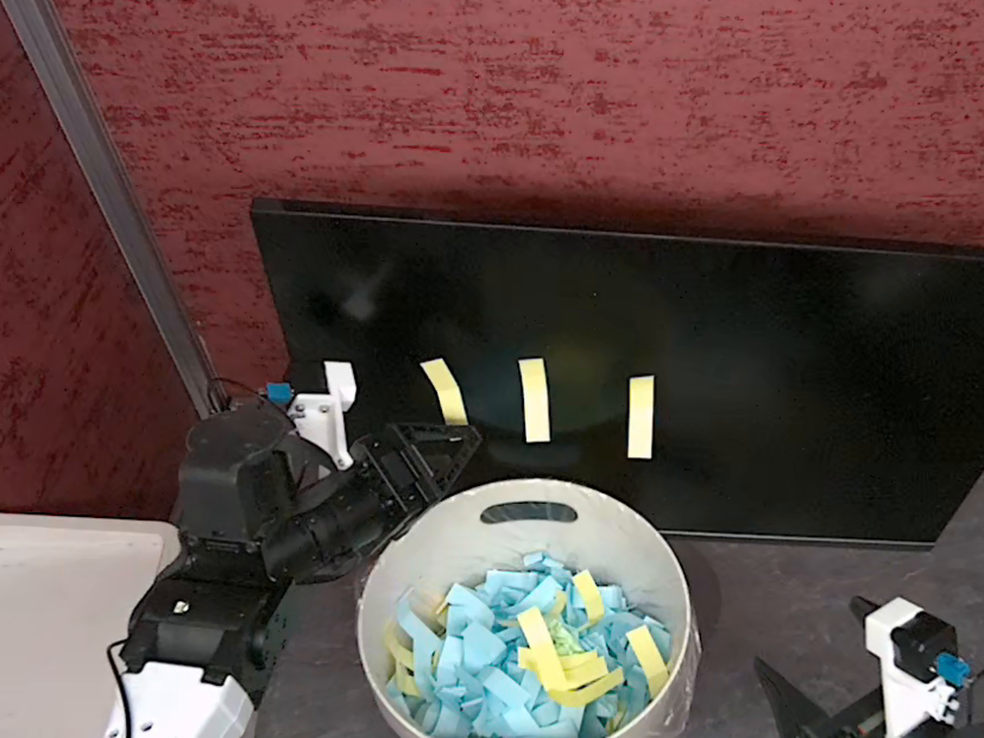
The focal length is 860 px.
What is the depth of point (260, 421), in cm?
54.2
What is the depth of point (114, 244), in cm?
102.5
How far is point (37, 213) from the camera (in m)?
0.884
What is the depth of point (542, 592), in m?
0.765
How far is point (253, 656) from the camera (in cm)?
51.2
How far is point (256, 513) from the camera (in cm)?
53.0
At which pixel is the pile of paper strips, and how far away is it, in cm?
(535, 657), 71.7 cm
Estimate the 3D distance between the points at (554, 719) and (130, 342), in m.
0.728
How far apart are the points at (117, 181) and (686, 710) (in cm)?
85.7
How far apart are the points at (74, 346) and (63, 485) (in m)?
0.153
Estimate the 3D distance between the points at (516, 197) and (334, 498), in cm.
54.4
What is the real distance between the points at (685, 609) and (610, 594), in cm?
12.4
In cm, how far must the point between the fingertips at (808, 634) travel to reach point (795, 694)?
7.1
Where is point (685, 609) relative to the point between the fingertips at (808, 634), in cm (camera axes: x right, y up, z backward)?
-9.1, 1.6, -2.3
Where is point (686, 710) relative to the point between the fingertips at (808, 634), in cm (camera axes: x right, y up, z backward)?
-9.1, -6.3, -1.9
